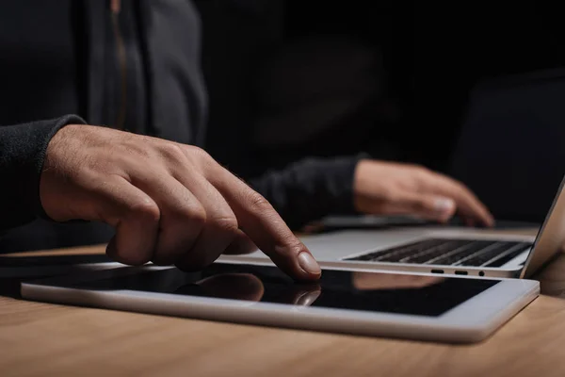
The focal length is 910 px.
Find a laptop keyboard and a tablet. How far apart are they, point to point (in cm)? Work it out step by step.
Laptop keyboard: pixel (448, 252), depth ≈ 62.4 cm
Tablet: pixel (304, 300), depth ≈ 42.2 cm
Difference across the image ≈ 10.5 cm
Depth difference = 62.4 - 42.2 = 20.2 cm
Straight-line distance = √(difference across the image² + depth difference²) = √(10.5² + 20.2²) = 22.8 cm
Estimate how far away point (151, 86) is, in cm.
93.4
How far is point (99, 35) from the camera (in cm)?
86.3
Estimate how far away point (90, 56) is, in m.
0.850
